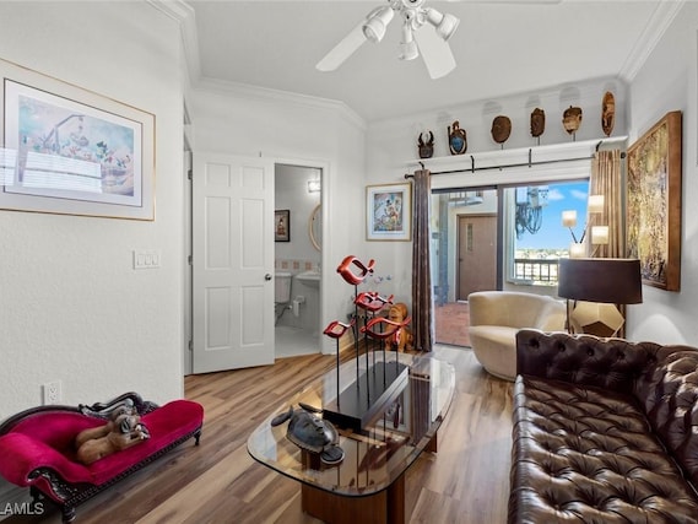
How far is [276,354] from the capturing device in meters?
3.90

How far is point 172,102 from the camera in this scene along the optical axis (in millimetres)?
2362

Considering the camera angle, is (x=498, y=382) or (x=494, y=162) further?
(x=494, y=162)

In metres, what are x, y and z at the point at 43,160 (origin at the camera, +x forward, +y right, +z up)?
(1.73, -1.56, 0.52)

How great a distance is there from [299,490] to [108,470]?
92 centimetres

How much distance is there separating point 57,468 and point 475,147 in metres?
4.24

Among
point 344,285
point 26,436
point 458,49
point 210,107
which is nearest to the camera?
point 26,436

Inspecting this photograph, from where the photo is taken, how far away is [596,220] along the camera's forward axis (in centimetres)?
314

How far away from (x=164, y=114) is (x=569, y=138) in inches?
145

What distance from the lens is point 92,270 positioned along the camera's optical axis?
1940mm

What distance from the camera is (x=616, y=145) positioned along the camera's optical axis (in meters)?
3.18

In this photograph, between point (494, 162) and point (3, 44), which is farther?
point (494, 162)

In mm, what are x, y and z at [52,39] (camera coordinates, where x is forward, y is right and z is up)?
(1752, -1535, 1149)

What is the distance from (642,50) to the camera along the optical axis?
8.57 feet

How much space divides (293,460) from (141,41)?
2.59 metres

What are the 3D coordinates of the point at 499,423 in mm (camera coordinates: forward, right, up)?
(2349, 1061, -1137)

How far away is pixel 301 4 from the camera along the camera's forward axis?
2257 mm

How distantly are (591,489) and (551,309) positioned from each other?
7.38 ft

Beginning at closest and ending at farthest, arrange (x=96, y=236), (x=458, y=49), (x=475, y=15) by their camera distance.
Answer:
(x=96, y=236), (x=475, y=15), (x=458, y=49)

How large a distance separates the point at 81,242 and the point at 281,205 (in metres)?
3.45

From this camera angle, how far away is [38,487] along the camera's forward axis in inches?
56.8

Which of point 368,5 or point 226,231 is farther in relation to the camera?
point 226,231

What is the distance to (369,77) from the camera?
129 inches
